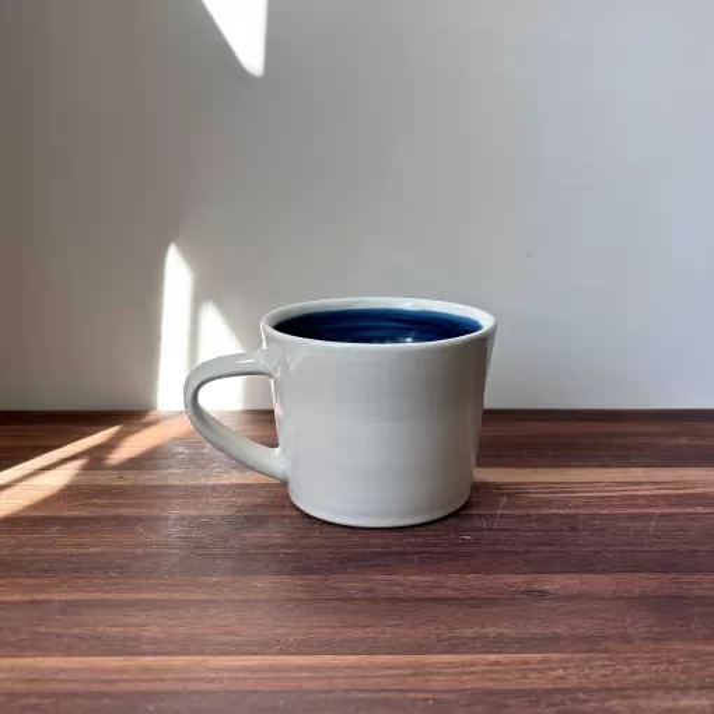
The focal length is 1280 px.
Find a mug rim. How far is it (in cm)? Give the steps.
Pixel: (378, 303)
Endpoints: (261, 322), (493, 322)
Apparent size = 493 - 261 = 232 px
Actual size ≈ 9.7 cm
Distance from the camera = focal length · actual size / apparent size = 1280 · 9.7 / 232 = 53.5 cm
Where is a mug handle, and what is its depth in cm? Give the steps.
Pixel: (221, 430)
Endpoints: (209, 360), (279, 480)
Apparent size = √((279 - 209)² + (480 - 360)²) = 139 px
Actual size ≈ 5.6 cm
Distance from the camera = focal length · actual size / apparent size = 1280 · 5.6 / 139 = 51.6 cm
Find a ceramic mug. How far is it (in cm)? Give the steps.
Pixel: (363, 405)
Endpoints: (186, 410), (480, 402)
Apparent size = √((480 - 186)² + (410 - 402)²) = 294 px
Actual size ≈ 11.3 cm
Distance from the camera = focal length · actual size / apparent size = 1280 · 11.3 / 294 = 49.2 cm
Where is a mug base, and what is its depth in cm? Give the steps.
Pixel: (382, 518)
Endpoints: (297, 507), (468, 499)
Apparent size = √((468 - 297)² + (507 - 499)²) = 171 px
Actual size ≈ 6.6 cm
Distance from the camera = focal length · actual size / apparent size = 1280 · 6.6 / 171 = 49.4 cm
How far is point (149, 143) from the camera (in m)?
0.611
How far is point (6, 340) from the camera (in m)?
0.636
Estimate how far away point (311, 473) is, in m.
0.500
